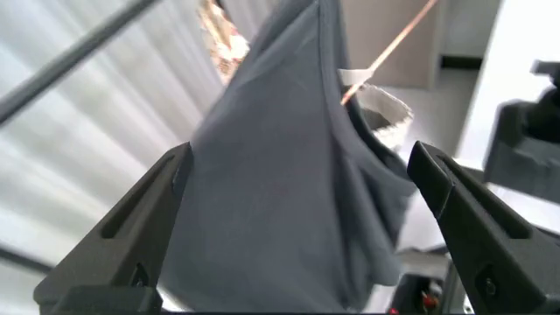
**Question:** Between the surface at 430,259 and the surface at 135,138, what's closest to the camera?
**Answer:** The surface at 430,259.

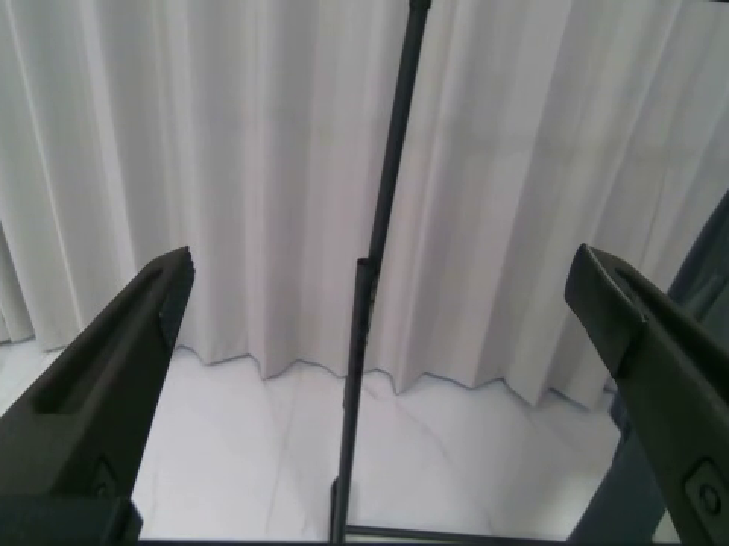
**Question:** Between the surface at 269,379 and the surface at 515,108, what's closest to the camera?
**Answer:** The surface at 515,108.

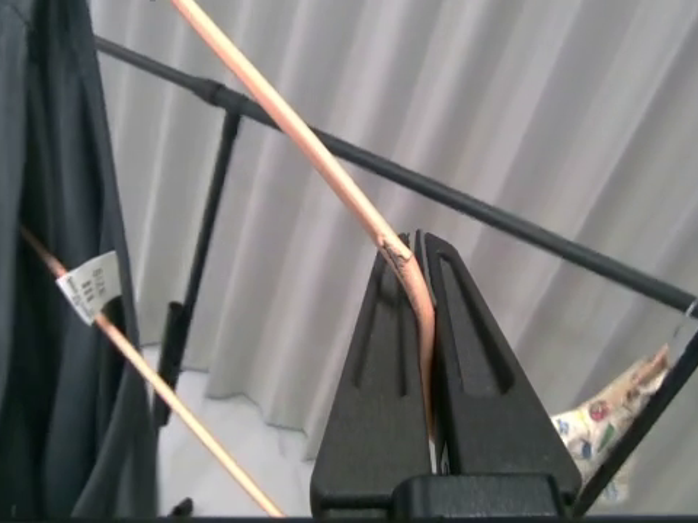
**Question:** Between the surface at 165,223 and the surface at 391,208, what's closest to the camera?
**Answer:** The surface at 391,208.

